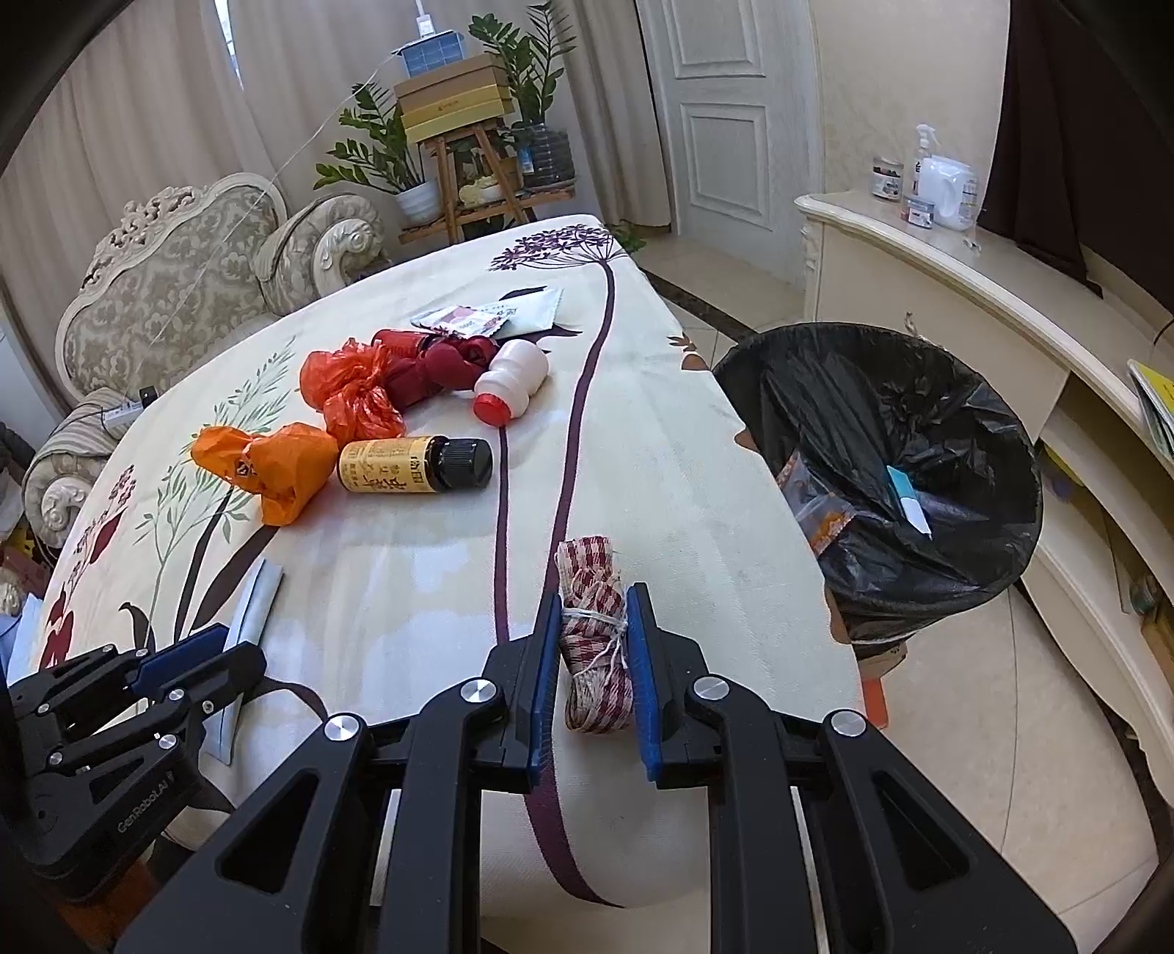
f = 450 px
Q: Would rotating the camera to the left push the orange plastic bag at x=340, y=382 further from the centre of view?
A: No.
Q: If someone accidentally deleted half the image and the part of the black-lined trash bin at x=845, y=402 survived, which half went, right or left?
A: Left.
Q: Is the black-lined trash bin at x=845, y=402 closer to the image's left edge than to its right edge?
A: No.
